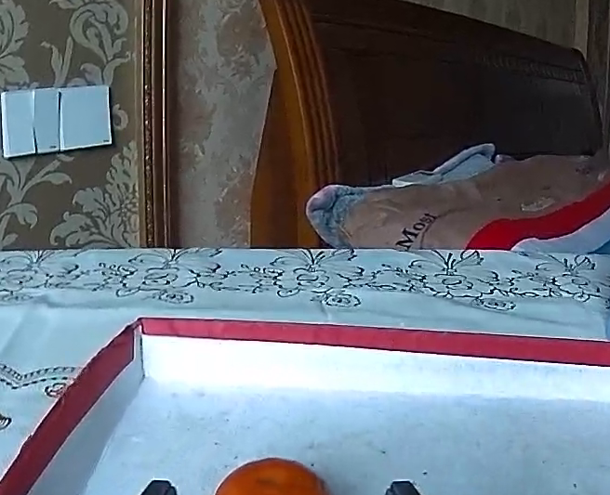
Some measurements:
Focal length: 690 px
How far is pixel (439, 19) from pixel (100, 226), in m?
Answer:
Roughly 1.040 m.
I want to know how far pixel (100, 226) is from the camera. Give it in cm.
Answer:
Roughly 101.4 cm.
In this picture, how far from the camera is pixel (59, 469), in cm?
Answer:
Roughly 25.5 cm.
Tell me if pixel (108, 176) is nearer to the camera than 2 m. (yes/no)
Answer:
Yes.
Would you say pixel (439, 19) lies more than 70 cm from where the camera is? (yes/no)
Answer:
Yes.
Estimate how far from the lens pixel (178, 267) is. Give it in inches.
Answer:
Roughly 22.4 in.
